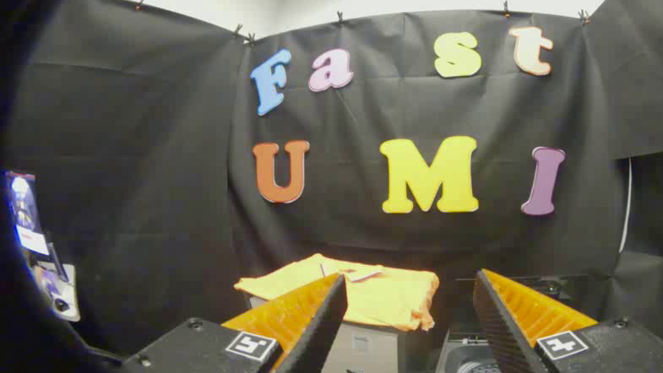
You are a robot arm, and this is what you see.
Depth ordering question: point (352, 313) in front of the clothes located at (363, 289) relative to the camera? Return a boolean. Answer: true
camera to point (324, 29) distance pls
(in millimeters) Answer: It's roughly 1141 mm from the lens.
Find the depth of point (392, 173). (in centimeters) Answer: I'd estimate 101.5 cm.
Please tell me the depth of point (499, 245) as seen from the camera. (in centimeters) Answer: Estimated at 88.3 cm.
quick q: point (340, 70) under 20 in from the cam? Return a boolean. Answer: false
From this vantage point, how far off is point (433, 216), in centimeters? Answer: Looks like 96.8 cm.
